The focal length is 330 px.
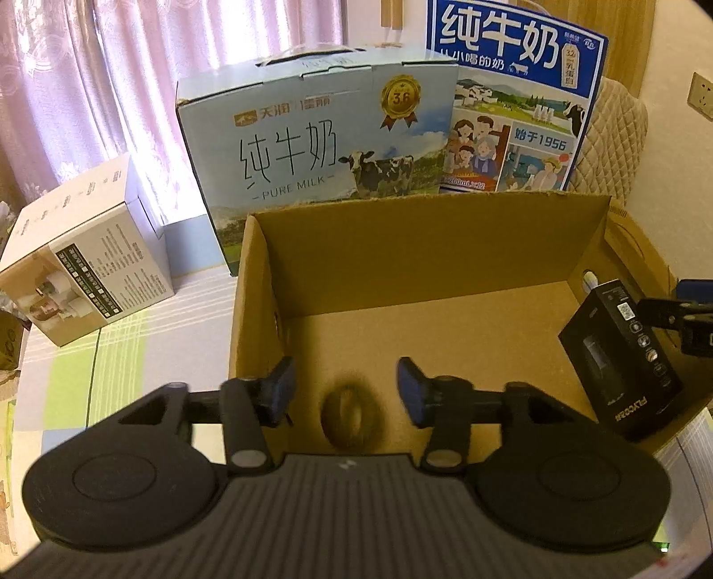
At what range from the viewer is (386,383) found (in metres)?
0.27

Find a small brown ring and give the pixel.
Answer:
(352,417)

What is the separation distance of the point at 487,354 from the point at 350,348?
0.12 meters

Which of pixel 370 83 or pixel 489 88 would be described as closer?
pixel 370 83

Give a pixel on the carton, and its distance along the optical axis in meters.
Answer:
(622, 361), 0.196 meters

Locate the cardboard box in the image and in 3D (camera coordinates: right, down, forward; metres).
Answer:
(419, 250), at (0.058, -0.027, 0.263)

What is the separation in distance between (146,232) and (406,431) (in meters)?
0.31

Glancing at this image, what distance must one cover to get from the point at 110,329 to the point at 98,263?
0.09 m

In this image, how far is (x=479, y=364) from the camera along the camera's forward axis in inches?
10.76

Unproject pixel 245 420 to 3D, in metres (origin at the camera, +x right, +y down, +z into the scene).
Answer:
(-0.025, 0.034, 0.075)

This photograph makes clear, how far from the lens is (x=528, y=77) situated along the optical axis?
0.29m

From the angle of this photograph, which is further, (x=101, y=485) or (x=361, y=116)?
(x=361, y=116)

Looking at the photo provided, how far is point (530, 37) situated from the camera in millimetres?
254

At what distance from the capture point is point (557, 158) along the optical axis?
356mm

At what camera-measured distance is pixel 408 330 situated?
30.0cm

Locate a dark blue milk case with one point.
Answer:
[513,103]

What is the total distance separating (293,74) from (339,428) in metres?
0.28

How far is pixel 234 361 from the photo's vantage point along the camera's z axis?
145 mm

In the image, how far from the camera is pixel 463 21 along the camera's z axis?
26.7 centimetres

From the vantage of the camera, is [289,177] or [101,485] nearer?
[101,485]

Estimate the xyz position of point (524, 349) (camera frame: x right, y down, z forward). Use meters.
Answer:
(0.167, 0.063, 0.279)

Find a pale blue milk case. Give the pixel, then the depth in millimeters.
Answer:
(312, 147), 280 millimeters
